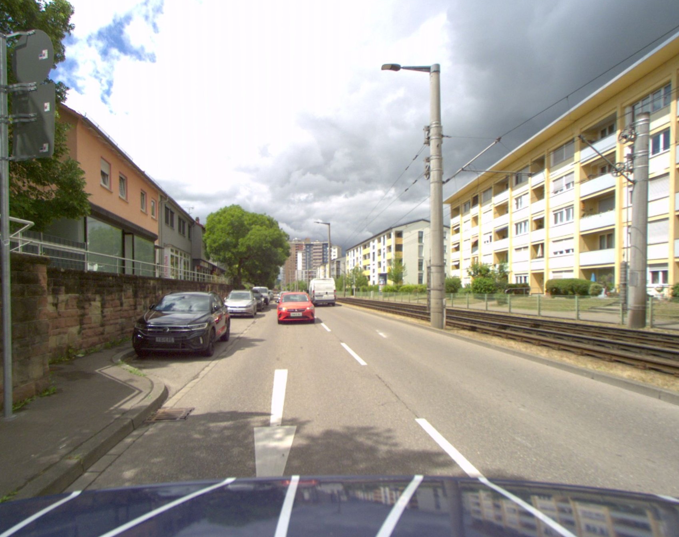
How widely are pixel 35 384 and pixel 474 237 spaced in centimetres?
5180

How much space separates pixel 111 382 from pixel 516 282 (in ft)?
135

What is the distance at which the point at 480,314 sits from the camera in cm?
2299

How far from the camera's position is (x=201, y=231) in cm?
3342

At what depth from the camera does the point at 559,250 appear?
33927 millimetres

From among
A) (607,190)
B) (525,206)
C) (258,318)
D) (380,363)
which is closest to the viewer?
(380,363)

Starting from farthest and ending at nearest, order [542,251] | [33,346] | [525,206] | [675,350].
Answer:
[525,206] > [542,251] > [675,350] > [33,346]

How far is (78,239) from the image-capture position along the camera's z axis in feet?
41.0

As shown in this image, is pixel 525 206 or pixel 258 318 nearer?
pixel 258 318

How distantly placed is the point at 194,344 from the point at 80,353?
2447 millimetres

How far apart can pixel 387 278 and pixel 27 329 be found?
2417 inches

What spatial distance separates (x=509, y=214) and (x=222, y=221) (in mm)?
30135

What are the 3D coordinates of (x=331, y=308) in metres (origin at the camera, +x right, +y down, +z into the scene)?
(-0.89, 3.30, 29.38)

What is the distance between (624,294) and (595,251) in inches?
700

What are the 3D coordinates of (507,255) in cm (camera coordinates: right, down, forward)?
(1873, -133, 4460)

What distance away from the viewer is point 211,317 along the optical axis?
8969 millimetres

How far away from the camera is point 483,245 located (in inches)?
1911

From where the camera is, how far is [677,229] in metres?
23.3

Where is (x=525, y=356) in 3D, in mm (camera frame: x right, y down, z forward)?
(4164, 2052, 8827)

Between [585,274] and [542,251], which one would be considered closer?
[585,274]

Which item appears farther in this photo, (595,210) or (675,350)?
(595,210)

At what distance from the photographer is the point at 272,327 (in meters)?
16.1

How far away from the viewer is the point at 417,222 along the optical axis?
245 ft
